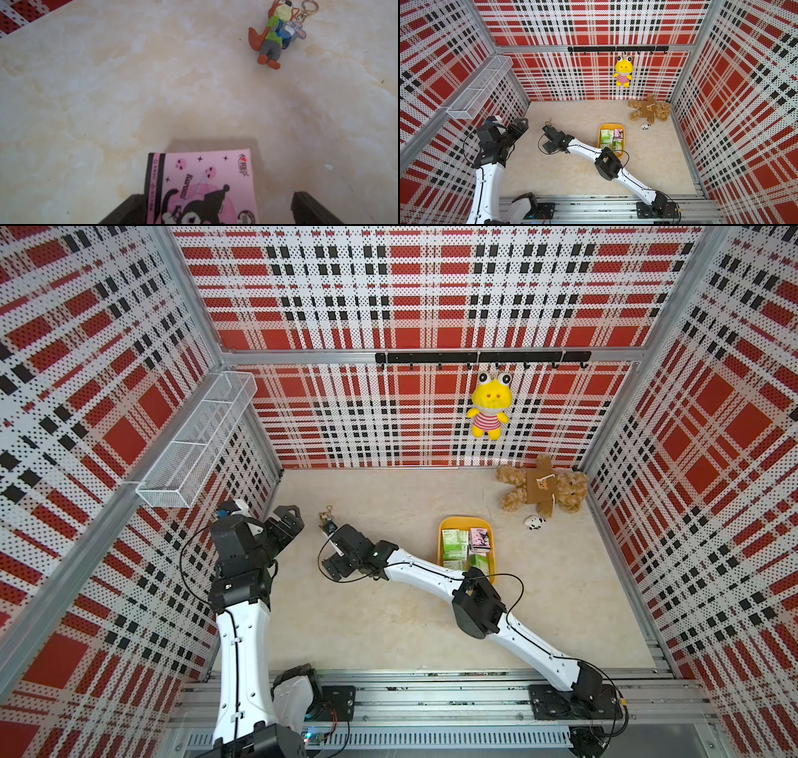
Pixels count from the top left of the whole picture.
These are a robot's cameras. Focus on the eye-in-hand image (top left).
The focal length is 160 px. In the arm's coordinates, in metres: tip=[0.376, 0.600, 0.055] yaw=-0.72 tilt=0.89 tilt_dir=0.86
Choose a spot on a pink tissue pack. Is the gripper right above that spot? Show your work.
Pink tissue pack: pixel (200, 199)
Going straight down, the gripper lands at: (217, 206)
Offset right in the picture ≈ -0.010 m
Offset up in the picture ≈ 0.004 m
Picture right, in the arm's axes = (cos(yaw), sin(yaw)) = (cos(-0.72), sin(-0.72)) = (0.752, -0.659)
Picture up, in the arm's axes = (-sin(yaw), cos(yaw)) = (0.659, 0.752)
Move = offset right · picture right + offset up · picture up = -0.010 · (0.752, -0.659) + 0.004 · (0.659, 0.752) = (-0.005, 0.010) m
Target = tip + move = (0.376, 0.600) + (-0.005, 0.010) = (0.371, 0.610) m
Distance to move = √((-0.005)² + 0.010²) = 0.011 m
Lined up (within 0.02 m)? 0.011 < 0.02, so yes
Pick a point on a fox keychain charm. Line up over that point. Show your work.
Fox keychain charm: pixel (274, 33)
Going straight down, the gripper lands at: (217, 206)
Offset right in the picture ≈ 0.055 m
Offset up in the picture ≈ 0.142 m
Picture right, in the arm's axes = (cos(yaw), sin(yaw)) = (cos(-0.72), sin(-0.72)) = (0.752, -0.659)
Picture up, in the arm's axes = (-sin(yaw), cos(yaw)) = (0.659, 0.752)
Move = offset right · picture right + offset up · picture up = 0.055 · (0.752, -0.659) + 0.142 · (0.659, 0.752) = (0.135, 0.071) m
Target = tip + move = (0.376, 0.600) + (0.135, 0.071) = (0.511, 0.671) m
Distance to move = √(0.135² + 0.071²) = 0.153 m
Already lined up (within 0.02 m)? 0.153 ≥ 0.02, so no
